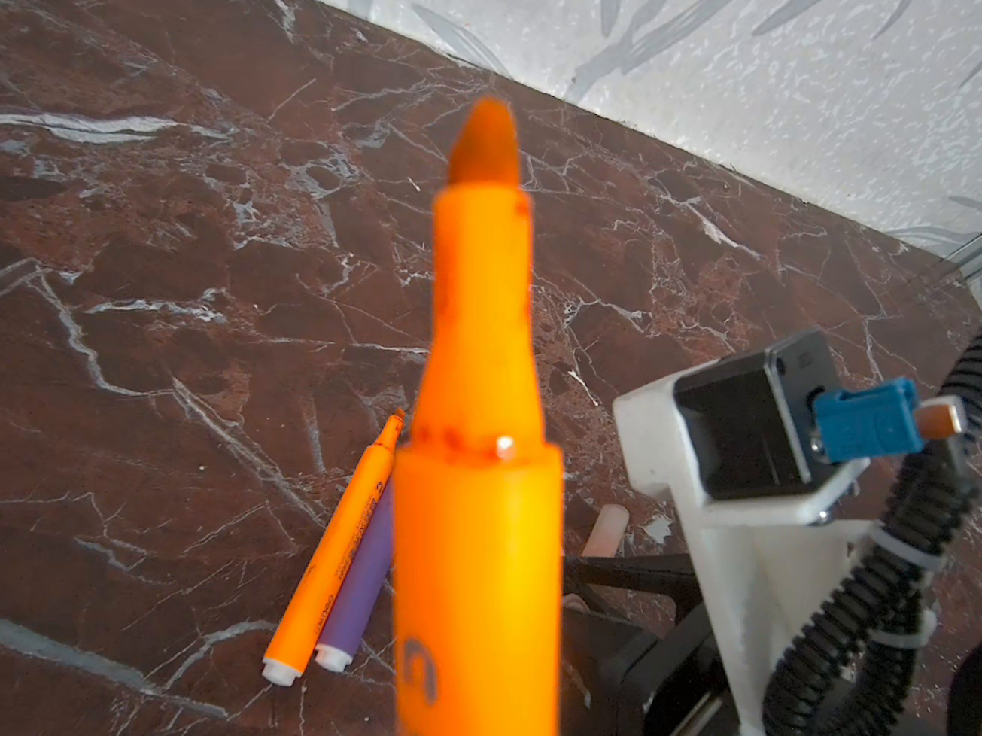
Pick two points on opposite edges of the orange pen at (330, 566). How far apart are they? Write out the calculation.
True size ≈ 12.0 cm
Edges: (274, 683), (403, 418)
Size in the image = √((403 − 274)² + (683 − 418)²) = 295 px
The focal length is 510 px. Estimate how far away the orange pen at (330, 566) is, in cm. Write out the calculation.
Distance from the camera = focal length × true size / size in the image = 510 × 12.0 / 295 = 20.7 cm
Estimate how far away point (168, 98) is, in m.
0.293
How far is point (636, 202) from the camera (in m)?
0.430
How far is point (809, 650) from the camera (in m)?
0.115
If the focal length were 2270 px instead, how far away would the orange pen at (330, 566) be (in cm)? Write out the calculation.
Distance from the camera = focal length × true size / size in the image = 2270 × 12.0 / 295 = 92.3 cm
